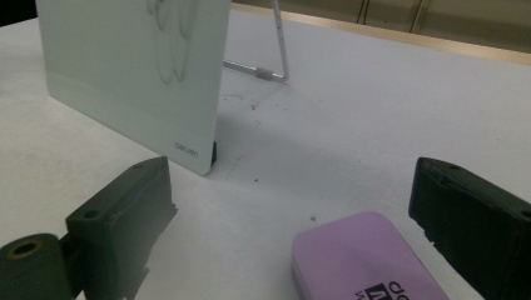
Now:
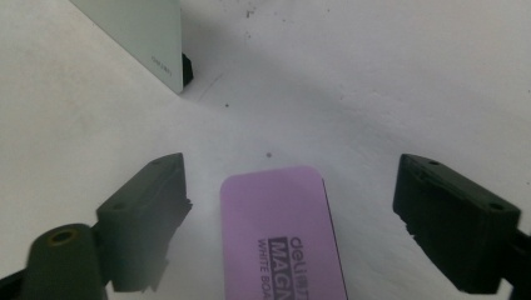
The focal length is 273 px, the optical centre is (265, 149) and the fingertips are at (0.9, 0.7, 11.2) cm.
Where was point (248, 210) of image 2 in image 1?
[331, 263]
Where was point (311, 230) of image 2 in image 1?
[404, 271]
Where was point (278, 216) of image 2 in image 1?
[364, 263]
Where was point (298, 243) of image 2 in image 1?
[398, 287]
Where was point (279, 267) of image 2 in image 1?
out of view
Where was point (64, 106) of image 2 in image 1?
[72, 202]
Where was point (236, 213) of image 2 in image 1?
[318, 268]
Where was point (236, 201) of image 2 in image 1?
[314, 256]
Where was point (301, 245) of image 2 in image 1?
[401, 289]
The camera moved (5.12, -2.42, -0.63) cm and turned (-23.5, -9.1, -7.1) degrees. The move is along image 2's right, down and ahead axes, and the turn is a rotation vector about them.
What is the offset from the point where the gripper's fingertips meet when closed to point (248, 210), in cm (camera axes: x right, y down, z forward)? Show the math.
Same point in image 1: (331, 263)
Lens distortion: small
With the camera's turn undone = (331, 263) rotated by (23.5, 9.1, 7.1) degrees = (364, 157)
Parallax in x = 364 - 248 = 116 px
Pixels from centre = 364 - 265 = 99 px
Depth = (focal length * move right - pixels from centre * move ahead) / parallax = (273 * 5.12 - 99 * (-0.63)) / 116 = (1397.76 - (-62.37)) / 116 = 1460.13 / 116 = 12.6 cm
Right of the camera = (x - centre x) * depth / focal length = (248 - 265) * 12.6 / 273 = -0.8 cm
Down from the camera = (y - centre y) * depth / focal length = (210 - 149) * 12.6 / 273 = 2.8 cm
From the fingertips = (right, down, depth) - fingertips = (-0.8, 2.8, 12.6) - (0.9, 0.7, 11.2) = (-1.7, 2.1, 1.4) cm
Would closing now pinch that exact spot? no
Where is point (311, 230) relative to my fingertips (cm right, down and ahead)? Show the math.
Same point in image 1: (404, 271)
Lens distortion: small
With the camera's turn undone = (404, 271) rotated by (23.5, 9.1, 7.1) degrees = (436, 175)
Parallax in x = 436 - 311 = 125 px
Pixels from centre = 436 - 265 = 171 px
Depth = (focal length * move right - pixels from centre * move ahead) / parallax = (273 * 5.12 - 171 * (-0.63)) / 125 = (1397.76 - (-107.73)) / 125 = 1505.49 / 125 = 12.0 cm
Right of the camera = (x - centre x) * depth / focal length = (311 - 265) * 12.0 / 273 = 2.0 cm
Down from the camera = (y - centre y) * depth / focal length = (230 - 149) * 12.0 / 273 = 3.6 cm
From the fingertips = (right, down, depth) - fingertips = (2.0, 3.6, 12.0) - (0.9, 0.7, 11.2) = (1.1, 2.9, 0.8) cm
Would closing now pinch that exact spot? no
